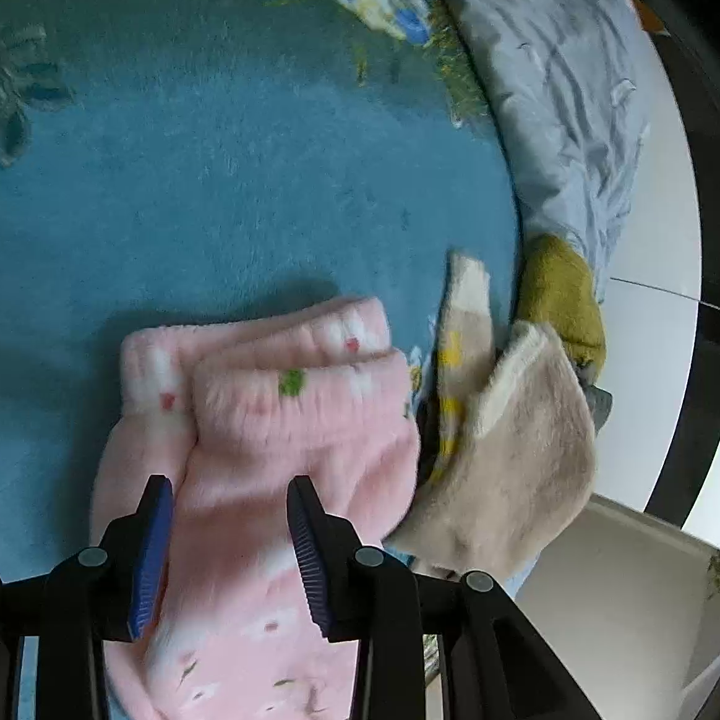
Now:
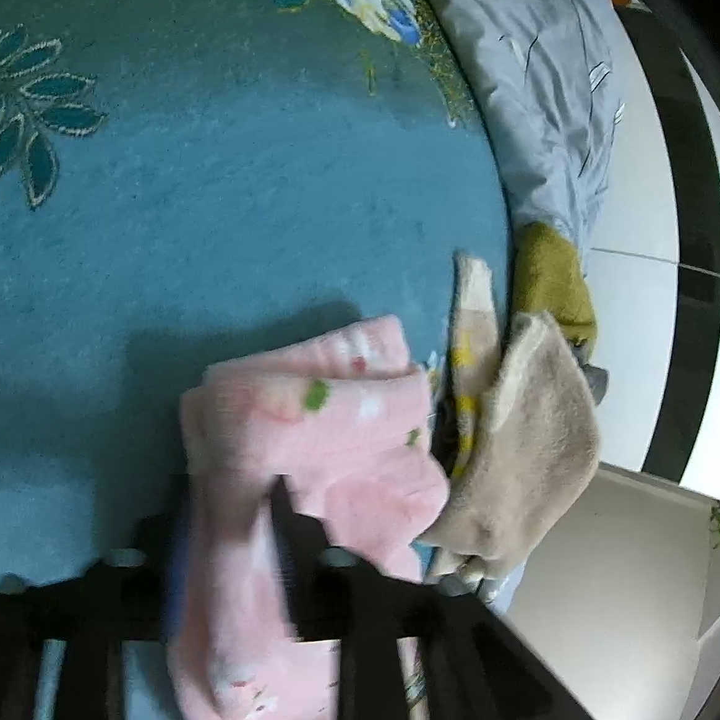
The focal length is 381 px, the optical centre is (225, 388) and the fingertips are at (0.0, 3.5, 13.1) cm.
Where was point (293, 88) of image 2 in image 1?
[270, 73]
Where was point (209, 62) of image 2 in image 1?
[183, 47]
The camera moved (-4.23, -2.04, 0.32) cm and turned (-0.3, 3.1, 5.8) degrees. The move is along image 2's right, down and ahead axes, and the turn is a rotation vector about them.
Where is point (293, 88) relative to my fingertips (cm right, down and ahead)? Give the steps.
Same point in image 1: (270, 73)
Lens distortion: too large to triangulate
Estimated depth ≈ 17.0 cm
Right of the camera ≈ 4.0 cm
Down from the camera ≈ -17.7 cm
From the fingertips = (right, down, depth) - fingertips = (4.0, -17.7, 17.0) - (0.0, 3.5, 13.1) = (4.0, -21.2, 3.9) cm
Between the fingers? no
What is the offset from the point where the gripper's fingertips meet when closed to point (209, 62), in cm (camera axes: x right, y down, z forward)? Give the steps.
Same point in image 1: (183, 47)
Lens distortion: too large to triangulate
Estimated depth ≈ 14.1 cm
Right of the camera ≈ -0.8 cm
Down from the camera ≈ -16.6 cm
From the fingertips = (right, down, depth) - fingertips = (-0.8, -16.6, 14.1) - (0.0, 3.5, 13.1) = (-0.8, -20.1, 1.0) cm
Between the fingers? no
